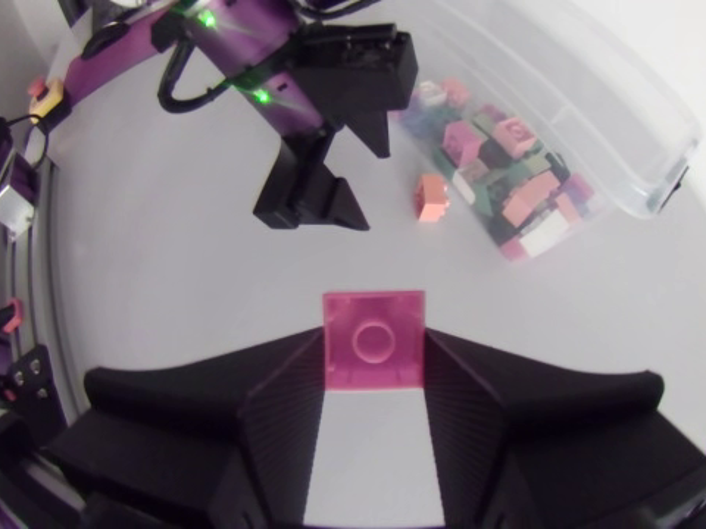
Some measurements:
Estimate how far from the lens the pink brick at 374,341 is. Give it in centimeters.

around 9.7 centimeters

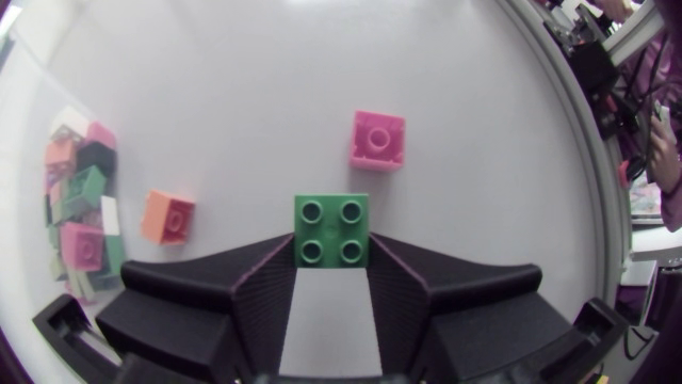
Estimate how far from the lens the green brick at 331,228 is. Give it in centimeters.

around 9.4 centimeters

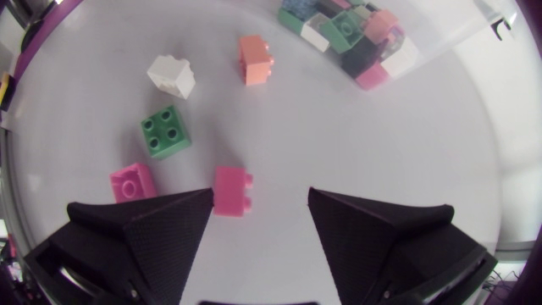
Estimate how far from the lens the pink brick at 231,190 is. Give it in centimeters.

around 11.5 centimeters

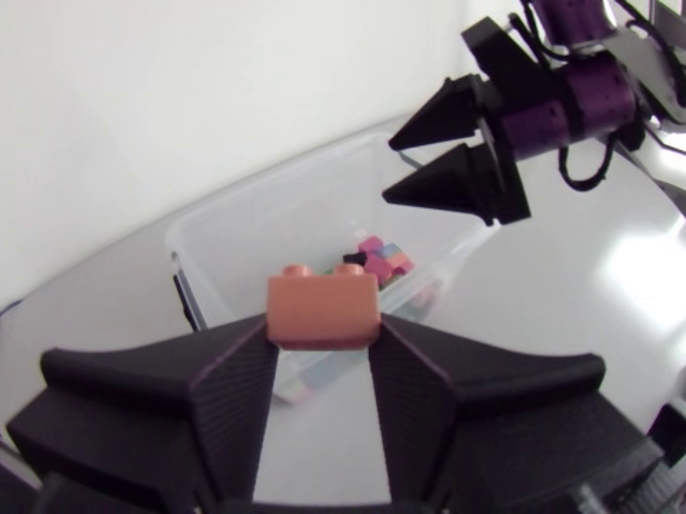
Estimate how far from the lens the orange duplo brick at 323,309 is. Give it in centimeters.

around 9.3 centimeters

